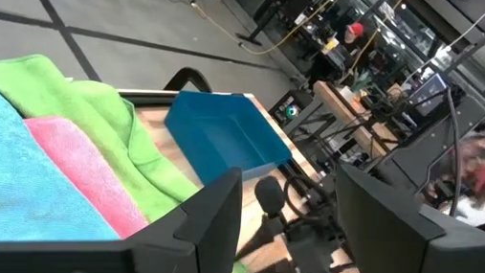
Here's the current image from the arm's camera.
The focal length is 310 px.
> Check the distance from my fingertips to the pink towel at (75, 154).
34.2 cm
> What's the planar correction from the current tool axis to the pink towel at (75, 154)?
left 22.9 cm, down 10.1 cm
